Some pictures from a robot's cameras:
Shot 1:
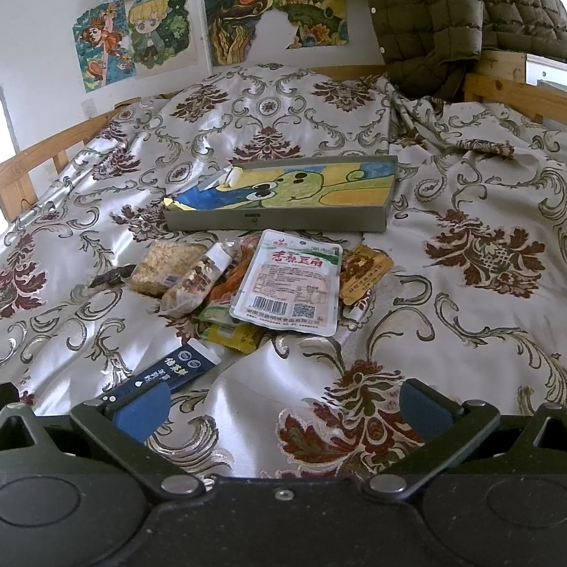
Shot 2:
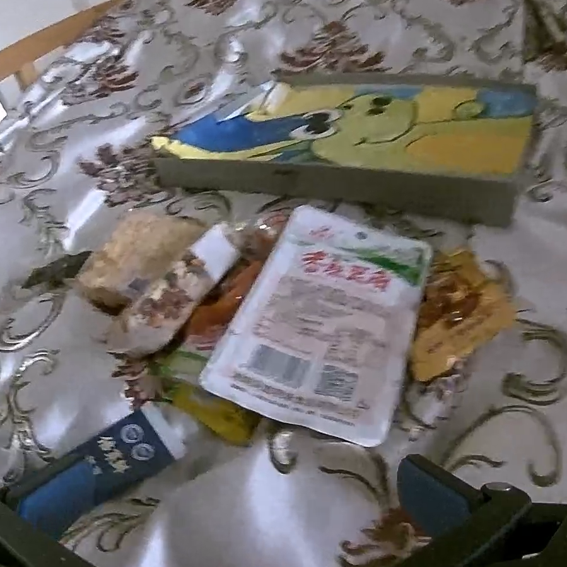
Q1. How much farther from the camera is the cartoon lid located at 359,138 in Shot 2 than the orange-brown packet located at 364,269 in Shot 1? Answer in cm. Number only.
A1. 8.1

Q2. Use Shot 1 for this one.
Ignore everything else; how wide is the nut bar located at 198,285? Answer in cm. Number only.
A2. 3.2

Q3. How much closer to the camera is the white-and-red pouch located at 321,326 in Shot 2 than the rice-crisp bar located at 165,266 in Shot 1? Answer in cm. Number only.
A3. 16.5

